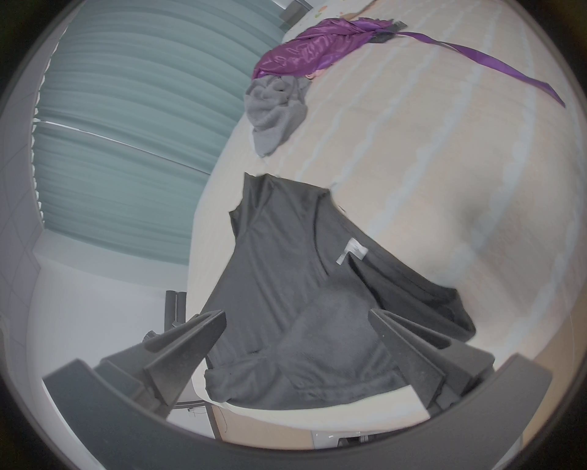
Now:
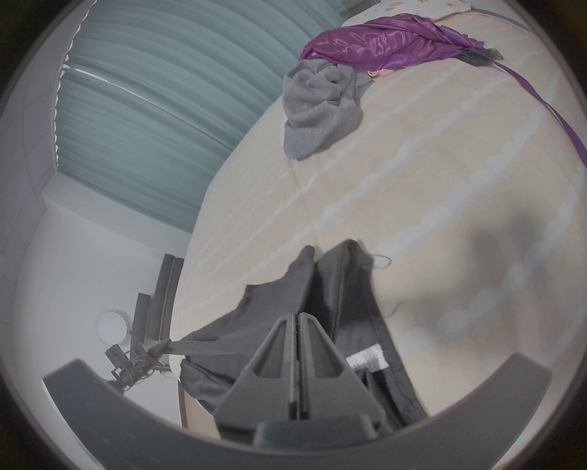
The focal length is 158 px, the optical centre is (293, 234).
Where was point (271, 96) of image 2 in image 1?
[235, 117]
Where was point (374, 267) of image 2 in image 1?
[331, 193]
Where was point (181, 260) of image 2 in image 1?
[183, 292]
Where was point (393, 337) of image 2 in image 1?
[361, 227]
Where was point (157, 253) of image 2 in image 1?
[159, 292]
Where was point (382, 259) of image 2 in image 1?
[336, 186]
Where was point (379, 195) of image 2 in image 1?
[325, 152]
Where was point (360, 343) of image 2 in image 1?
[340, 243]
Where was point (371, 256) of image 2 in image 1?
[328, 188]
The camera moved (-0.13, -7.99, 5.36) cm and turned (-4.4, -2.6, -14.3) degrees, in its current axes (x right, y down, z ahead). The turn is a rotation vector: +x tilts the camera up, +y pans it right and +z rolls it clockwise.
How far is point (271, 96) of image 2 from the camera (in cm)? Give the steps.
Same point in image 1: (235, 117)
Lens distortion: too large to triangulate
Estimated depth ≈ 106.1 cm
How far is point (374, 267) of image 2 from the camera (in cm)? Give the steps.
Same point in image 1: (331, 193)
Lens distortion: too large to triangulate
Estimated depth ≈ 13.0 cm
